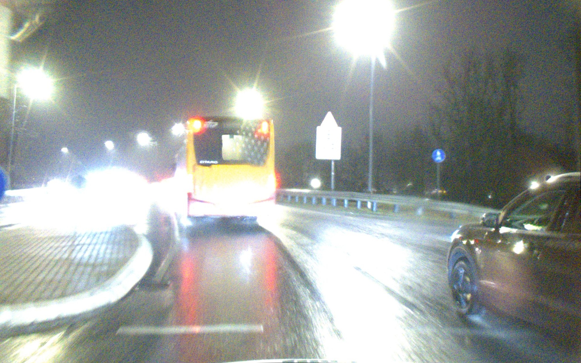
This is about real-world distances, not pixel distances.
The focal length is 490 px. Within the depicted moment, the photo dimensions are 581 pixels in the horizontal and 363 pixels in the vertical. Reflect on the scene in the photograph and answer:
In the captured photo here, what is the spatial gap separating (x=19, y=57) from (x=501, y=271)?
6.01 metres

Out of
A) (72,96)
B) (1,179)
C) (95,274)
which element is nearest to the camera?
(1,179)

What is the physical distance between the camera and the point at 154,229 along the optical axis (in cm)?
1426

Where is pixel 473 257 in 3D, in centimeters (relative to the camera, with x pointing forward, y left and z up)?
(546, -199, -84)

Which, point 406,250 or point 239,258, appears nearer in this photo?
point 406,250

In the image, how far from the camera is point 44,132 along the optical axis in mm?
6024

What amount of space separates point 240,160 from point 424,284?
7.42 meters

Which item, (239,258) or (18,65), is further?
(239,258)

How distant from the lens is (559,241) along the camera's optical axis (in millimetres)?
4217

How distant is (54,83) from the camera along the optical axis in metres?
6.04

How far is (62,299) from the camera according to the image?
5.47 meters

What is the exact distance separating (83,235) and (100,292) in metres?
6.20

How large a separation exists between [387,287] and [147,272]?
3.75 meters

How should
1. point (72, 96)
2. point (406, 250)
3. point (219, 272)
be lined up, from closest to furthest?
point (72, 96), point (406, 250), point (219, 272)

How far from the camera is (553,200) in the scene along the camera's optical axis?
169 inches

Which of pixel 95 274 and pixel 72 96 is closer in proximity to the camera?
pixel 72 96

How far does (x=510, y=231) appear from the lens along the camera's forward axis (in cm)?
468

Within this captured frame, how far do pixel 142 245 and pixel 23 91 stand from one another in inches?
175

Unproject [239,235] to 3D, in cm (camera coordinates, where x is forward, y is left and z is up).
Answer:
(1311, 150, -146)

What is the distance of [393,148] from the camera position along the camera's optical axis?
7160 cm

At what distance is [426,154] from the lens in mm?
24382

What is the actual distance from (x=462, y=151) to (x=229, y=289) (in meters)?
15.5

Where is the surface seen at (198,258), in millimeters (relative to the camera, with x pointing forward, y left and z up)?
(13007, 2572, -2034)
